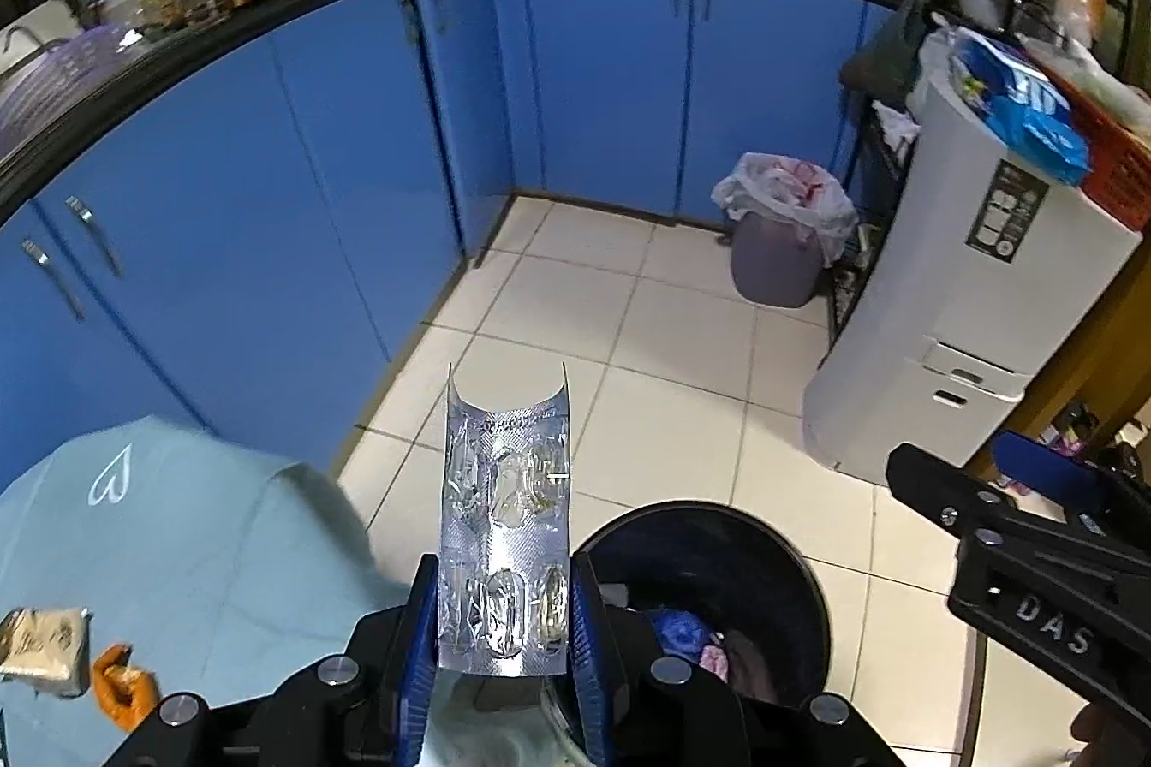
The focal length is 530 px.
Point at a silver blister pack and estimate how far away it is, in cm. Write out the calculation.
Pixel: (507, 532)
Opposite edges: (440, 524), (568, 527)
Apparent span = √((568 − 440)² + (527 − 524)²) = 128 px
Physical span ≈ 2.8 cm
Depth = focal length × physical span ÷ apparent span = 530 × 2.8 ÷ 128 = 11.6 cm
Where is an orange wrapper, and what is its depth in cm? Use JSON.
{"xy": [119, 686], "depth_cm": 20.3}
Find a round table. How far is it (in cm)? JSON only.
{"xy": [181, 584], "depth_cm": 25.0}
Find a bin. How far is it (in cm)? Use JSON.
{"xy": [712, 609], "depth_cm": 53.2}
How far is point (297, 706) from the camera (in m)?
0.068
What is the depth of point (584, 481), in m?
0.936
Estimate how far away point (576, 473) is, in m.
0.947
